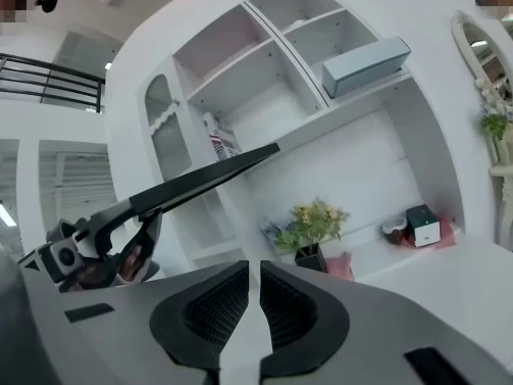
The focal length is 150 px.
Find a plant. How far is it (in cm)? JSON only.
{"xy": [316, 221], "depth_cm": 57.6}
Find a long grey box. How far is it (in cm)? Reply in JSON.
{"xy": [370, 62], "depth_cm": 26.3}
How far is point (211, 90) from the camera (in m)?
0.551
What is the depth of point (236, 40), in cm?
63.8
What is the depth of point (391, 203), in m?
0.530
